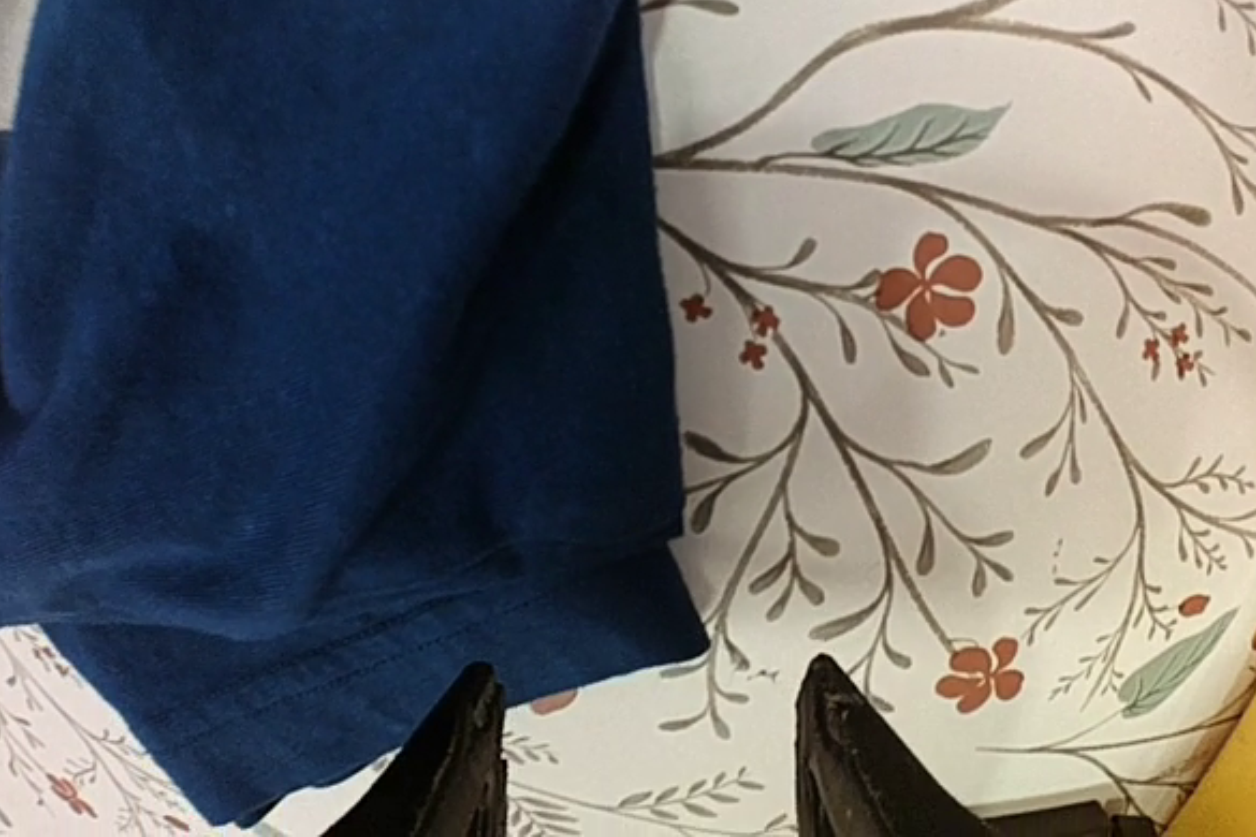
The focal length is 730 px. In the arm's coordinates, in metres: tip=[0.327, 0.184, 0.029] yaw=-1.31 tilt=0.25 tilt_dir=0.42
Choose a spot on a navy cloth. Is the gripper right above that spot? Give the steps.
Navy cloth: at (314, 430)
Where the gripper would land: (653, 629)
Gap right in the image ≈ -0.045 m
Gap up in the image ≈ 0.038 m
Image right, in the arm's axes = (cos(yaw), sin(yaw)) = (cos(-1.31), sin(-1.31)) = (0.258, -0.966)
Image up, in the arm's axes = (-sin(yaw), cos(yaw)) = (0.966, 0.258)
Move = gap right × image right + gap up × image up = -0.045 × (0.258, -0.966) + 0.038 × (0.966, 0.258) = (0.025, 0.053) m
New position = tip + move = (0.327, 0.184) + (0.025, 0.053) = (0.352, 0.237) m
Length of the move = √(0.025² + 0.053²) = 0.059 m
Lined up (within 0.02 m)? 0.059 ≥ 0.02, so no
